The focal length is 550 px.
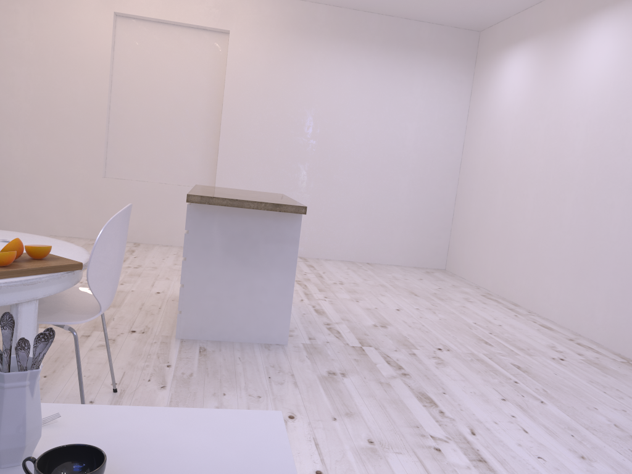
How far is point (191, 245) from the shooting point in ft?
10.1

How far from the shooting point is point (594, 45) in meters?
4.51

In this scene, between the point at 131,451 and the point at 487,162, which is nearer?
the point at 131,451

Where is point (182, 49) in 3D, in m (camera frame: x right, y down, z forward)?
(-1.51, -2.11, 6.17)

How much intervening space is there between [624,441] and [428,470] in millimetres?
1077

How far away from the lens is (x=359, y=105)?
6.46m

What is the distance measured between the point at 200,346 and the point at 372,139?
163 inches

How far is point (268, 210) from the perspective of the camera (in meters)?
3.00

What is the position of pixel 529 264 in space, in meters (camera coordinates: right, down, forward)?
(2.00, 0.26, 5.14)

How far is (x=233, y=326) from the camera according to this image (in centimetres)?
319

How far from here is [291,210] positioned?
3.03 metres

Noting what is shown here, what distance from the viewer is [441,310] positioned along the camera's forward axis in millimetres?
4636

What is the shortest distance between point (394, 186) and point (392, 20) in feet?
6.35

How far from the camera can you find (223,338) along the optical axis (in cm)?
319

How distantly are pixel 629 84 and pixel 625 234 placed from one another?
3.70ft

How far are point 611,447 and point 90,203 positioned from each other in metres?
5.46

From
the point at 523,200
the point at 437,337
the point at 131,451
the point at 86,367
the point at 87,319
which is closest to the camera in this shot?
the point at 131,451

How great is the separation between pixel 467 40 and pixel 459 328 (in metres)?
4.00

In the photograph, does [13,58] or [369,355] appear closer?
[369,355]

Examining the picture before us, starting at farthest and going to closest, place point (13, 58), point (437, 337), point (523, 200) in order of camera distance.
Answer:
1. point (13, 58)
2. point (523, 200)
3. point (437, 337)

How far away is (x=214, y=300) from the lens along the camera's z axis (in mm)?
3154

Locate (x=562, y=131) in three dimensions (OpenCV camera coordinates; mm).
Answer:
(2174, -933, 4826)
